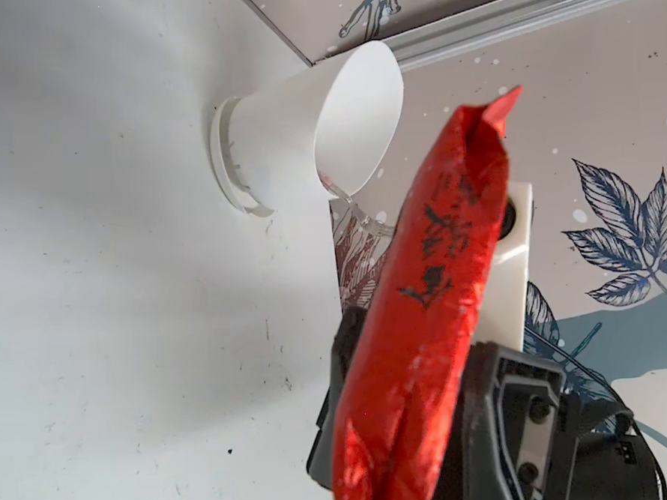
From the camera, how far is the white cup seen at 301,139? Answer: About 45.1 centimeters
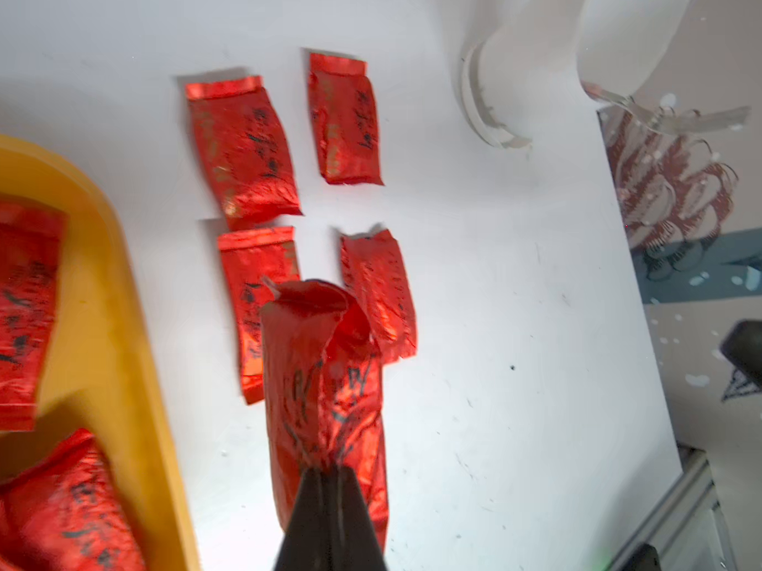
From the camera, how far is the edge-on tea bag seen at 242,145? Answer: About 24.9 centimeters
